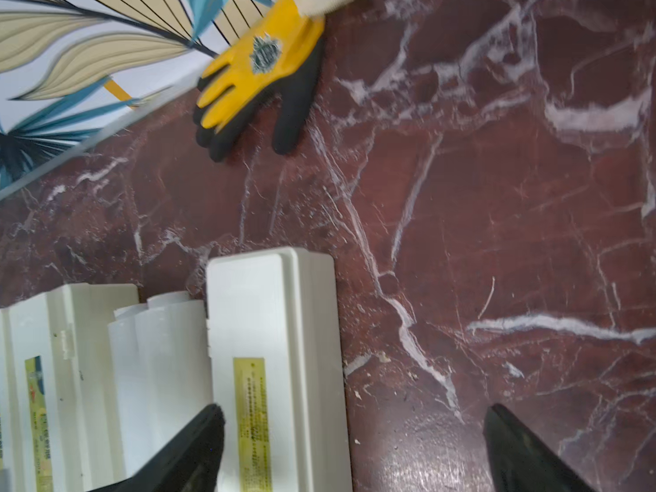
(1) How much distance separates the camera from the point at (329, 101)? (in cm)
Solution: 31cm from the camera.
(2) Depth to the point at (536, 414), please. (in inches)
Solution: 9in, roughly.
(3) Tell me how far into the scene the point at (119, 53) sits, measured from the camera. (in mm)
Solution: Approximately 391mm.
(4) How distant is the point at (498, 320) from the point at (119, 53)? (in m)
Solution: Just about 0.51m.
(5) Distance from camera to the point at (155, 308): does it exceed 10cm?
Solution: Yes.
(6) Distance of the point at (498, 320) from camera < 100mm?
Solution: No.
